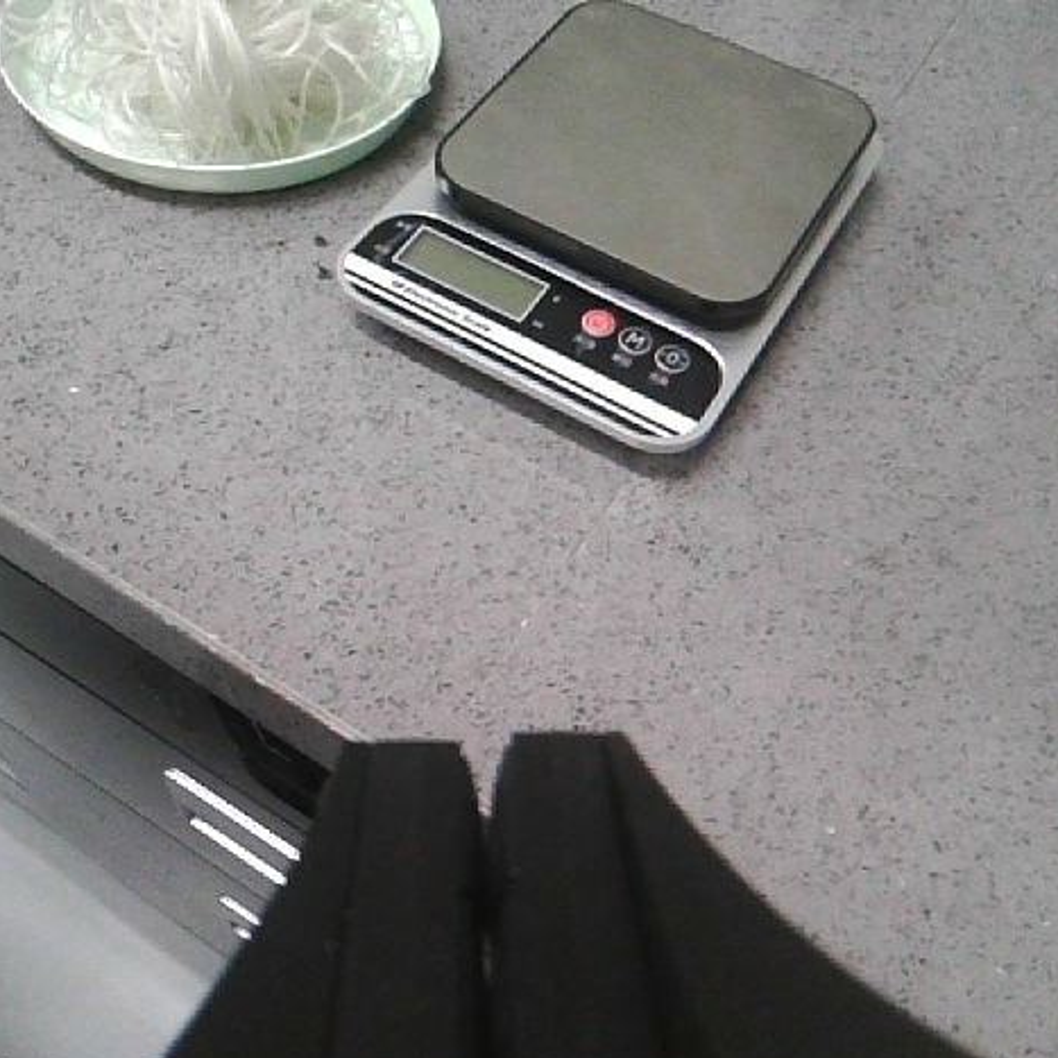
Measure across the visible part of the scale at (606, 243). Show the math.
Physical size ≈ 14.2 cm
Opposite edges: (467, 113), (784, 311)
Apparent size = √((784 − 467)² + (311 − 113)²) = 374 px
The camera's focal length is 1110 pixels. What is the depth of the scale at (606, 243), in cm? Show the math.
Depth = focal length × physical size / apparent size = 1110 × 14.2 / 374 = 42.1 cm
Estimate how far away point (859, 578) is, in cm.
36.8
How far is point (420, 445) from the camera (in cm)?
38.6
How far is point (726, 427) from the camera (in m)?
0.400
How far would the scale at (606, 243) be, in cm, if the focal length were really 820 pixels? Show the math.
Depth = focal length × physical size / apparent size = 820 × 14.2 / 374 = 31.1 cm
